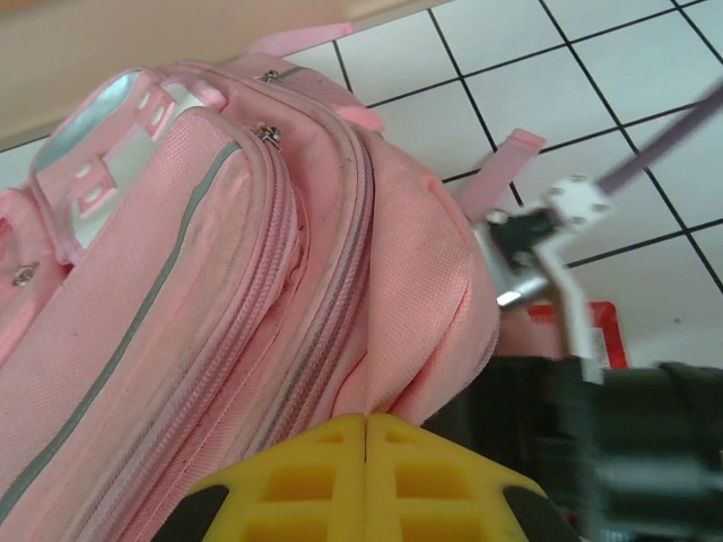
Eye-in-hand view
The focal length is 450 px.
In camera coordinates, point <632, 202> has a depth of 334 mm.
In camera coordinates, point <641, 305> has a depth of 306 mm.
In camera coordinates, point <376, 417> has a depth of 88 mm.
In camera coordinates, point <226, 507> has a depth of 59 mm.
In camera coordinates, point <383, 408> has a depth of 97 mm.
